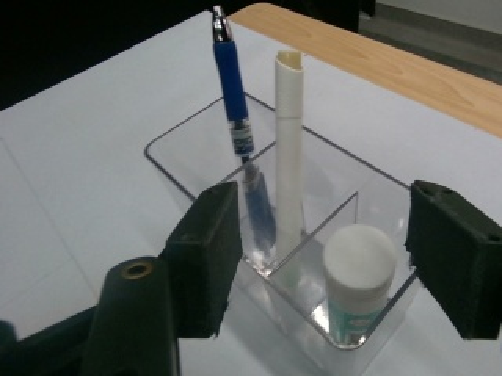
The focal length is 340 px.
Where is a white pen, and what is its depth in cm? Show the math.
Location: (287, 141)
Endpoints: (276, 154), (301, 154)
Size in pixels = 301 - 276 = 25 px
True size ≈ 1.2 cm
Depth = focal length × true size / size in pixels = 340 × 1.2 / 25 = 16.3 cm
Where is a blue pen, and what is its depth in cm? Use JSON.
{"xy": [232, 102], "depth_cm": 17.7}
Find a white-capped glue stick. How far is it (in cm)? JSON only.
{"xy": [356, 274], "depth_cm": 11.4}
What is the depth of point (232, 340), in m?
0.201
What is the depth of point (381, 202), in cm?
15.0
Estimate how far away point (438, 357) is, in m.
0.184
